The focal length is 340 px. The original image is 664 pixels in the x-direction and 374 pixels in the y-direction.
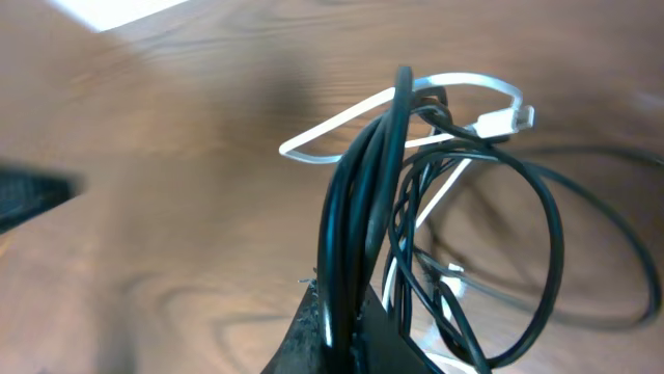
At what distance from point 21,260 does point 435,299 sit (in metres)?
0.832

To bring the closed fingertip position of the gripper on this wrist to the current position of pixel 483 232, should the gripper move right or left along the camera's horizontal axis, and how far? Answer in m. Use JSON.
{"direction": "right", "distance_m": 0.128}

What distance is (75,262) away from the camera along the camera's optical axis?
22.87 inches

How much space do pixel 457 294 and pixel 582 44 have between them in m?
0.239

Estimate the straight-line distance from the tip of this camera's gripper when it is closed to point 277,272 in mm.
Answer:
283

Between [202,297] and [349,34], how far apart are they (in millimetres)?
374

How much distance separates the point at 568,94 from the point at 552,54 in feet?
0.140

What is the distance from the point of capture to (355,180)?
0.086 meters

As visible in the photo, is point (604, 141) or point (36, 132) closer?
point (604, 141)

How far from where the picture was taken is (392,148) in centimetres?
8.6

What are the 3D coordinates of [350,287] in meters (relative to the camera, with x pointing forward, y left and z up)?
(0.076, -0.005, -0.023)

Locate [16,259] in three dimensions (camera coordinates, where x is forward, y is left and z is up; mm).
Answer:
(700, 656, -155)

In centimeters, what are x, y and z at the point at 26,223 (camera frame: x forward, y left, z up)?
(72.9, 66.1, -8.5)

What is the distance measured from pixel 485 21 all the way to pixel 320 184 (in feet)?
0.782

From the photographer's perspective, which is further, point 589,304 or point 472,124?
point 472,124

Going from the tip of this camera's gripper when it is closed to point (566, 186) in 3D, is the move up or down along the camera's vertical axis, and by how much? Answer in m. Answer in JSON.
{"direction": "up", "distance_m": 0.034}

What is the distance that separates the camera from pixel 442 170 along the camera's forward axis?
11.91 inches

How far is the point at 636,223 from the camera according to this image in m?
0.231

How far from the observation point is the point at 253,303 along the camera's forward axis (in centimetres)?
36.9

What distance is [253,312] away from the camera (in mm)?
365

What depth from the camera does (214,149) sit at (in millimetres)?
488

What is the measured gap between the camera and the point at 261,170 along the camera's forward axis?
0.426 m

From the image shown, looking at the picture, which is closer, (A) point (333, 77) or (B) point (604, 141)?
(B) point (604, 141)

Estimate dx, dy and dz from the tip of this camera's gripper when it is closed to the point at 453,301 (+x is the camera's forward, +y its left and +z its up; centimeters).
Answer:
(15.7, -9.4, -5.3)

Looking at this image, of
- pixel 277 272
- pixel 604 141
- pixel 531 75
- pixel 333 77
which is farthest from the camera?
pixel 333 77

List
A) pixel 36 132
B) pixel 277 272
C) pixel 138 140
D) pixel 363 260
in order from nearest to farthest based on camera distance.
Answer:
pixel 363 260 → pixel 277 272 → pixel 138 140 → pixel 36 132

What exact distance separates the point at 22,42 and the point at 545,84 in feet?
3.367
